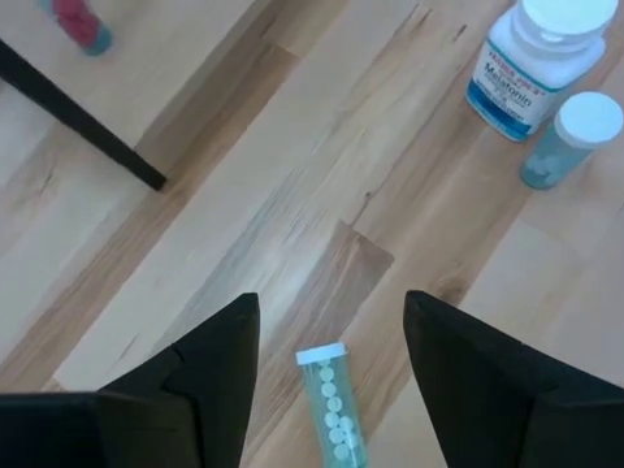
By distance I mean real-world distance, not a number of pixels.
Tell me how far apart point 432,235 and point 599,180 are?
101mm

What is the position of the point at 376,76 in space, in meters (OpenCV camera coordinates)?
(0.043, -0.107, 0.288)

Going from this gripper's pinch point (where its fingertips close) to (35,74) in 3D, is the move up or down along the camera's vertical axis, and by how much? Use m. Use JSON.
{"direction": "up", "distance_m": 0.087}

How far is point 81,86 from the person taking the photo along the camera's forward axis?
25.8 centimetres

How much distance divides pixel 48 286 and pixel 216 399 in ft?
0.857

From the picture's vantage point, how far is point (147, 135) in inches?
9.67

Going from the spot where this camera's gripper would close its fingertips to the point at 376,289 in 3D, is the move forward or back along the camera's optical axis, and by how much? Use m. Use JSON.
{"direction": "forward", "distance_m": 0.138}

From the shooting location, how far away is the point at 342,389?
21.9 cm

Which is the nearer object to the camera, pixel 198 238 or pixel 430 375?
pixel 430 375

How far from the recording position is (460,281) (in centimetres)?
24.4

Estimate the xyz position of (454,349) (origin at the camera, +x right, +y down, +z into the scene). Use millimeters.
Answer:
(27, 22, 80)

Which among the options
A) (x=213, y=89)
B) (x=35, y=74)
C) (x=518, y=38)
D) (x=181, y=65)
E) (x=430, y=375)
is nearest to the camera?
(x=430, y=375)

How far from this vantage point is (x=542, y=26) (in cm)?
18.9

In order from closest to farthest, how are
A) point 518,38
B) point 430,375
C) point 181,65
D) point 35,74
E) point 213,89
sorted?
point 430,375 → point 35,74 → point 518,38 → point 181,65 → point 213,89

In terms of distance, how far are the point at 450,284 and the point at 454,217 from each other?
0.040m

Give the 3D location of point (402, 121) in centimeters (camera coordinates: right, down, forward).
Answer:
(5.8, -7.3, 27.6)

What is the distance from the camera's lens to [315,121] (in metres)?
0.284

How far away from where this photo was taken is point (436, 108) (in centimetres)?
27.6

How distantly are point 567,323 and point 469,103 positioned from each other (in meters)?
0.143

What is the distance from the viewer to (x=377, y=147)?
273 mm

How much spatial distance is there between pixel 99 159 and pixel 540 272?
11.65 inches

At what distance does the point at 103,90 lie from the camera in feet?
0.837

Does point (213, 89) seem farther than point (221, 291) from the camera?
Yes

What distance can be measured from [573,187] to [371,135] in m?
0.123

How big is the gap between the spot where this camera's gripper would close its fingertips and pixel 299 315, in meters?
0.143

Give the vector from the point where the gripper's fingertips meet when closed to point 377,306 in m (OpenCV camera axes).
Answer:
(0.033, 0.022, 0.136)
